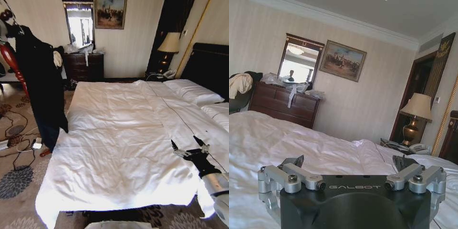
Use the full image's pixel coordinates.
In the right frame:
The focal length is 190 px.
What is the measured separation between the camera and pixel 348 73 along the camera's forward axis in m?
3.741

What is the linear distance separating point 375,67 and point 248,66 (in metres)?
2.523

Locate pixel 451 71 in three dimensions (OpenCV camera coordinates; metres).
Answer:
(1.402, -0.562, 2.438)

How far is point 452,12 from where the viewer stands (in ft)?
8.413

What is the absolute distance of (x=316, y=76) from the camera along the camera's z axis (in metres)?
3.715

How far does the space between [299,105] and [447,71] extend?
7.610 ft

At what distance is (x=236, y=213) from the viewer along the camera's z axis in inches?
19.35

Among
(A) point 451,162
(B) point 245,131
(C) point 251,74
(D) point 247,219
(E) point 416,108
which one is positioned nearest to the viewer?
(D) point 247,219

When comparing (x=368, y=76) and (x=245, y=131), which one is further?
(x=368, y=76)

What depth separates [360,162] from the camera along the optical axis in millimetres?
1249

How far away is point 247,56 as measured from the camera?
3598mm

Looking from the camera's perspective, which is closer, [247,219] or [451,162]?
[247,219]

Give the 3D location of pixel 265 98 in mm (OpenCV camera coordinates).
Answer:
(-1354, -270, 3206)

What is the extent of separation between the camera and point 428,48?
329.3cm

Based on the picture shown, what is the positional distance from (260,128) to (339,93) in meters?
2.527

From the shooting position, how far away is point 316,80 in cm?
372.2

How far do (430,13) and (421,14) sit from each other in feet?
0.441
